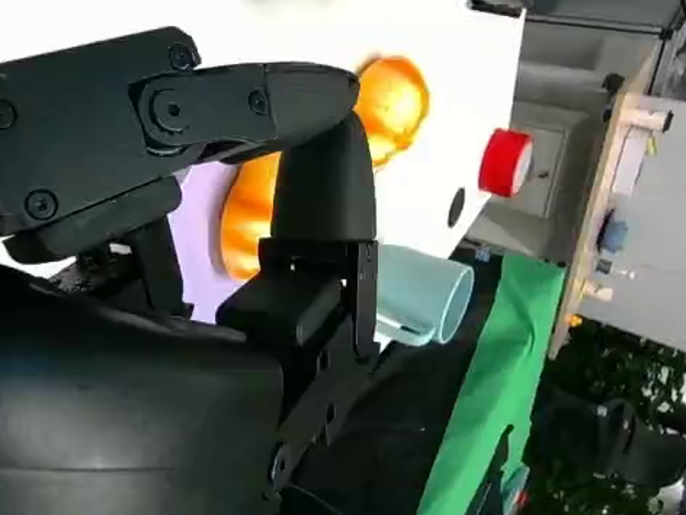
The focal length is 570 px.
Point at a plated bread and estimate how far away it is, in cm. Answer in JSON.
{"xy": [247, 220], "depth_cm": 33.0}
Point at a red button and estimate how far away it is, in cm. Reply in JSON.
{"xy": [505, 162], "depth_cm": 79.4}
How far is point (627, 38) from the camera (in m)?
2.18
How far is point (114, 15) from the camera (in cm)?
24.9
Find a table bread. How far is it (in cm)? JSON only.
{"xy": [391, 104], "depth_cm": 43.0}
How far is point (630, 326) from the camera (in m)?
2.58
